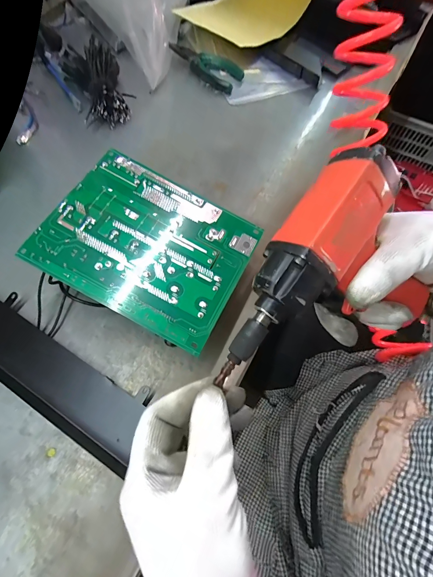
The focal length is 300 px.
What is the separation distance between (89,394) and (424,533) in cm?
27.5

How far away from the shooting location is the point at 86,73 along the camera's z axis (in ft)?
1.453

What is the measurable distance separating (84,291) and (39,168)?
0.868 ft

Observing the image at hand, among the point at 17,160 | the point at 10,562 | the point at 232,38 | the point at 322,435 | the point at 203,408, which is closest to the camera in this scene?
the point at 203,408

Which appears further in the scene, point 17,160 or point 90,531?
point 17,160

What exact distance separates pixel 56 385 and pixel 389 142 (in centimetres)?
140.7

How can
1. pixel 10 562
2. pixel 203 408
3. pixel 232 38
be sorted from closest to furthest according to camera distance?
pixel 203 408, pixel 10 562, pixel 232 38

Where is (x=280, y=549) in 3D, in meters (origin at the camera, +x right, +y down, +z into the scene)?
(0.074, 0.303, 0.346)

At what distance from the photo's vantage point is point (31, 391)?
289mm

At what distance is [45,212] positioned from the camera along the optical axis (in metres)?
0.403

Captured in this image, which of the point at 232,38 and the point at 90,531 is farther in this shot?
the point at 232,38

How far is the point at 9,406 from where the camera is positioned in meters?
0.293

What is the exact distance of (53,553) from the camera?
25.2 centimetres

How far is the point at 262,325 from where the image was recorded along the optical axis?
18.4 centimetres

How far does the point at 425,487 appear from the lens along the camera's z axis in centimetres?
16.8

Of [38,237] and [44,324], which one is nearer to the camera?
[38,237]

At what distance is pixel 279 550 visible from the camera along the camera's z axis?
346 millimetres

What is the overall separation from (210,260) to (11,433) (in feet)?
0.836

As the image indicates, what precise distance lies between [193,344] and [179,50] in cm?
50.9

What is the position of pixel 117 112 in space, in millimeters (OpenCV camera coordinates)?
(-146, -260, 440)

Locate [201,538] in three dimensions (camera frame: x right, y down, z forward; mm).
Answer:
(-7, 123, 146)

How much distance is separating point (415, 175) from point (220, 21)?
764 mm

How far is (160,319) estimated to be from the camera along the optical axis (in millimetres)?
275
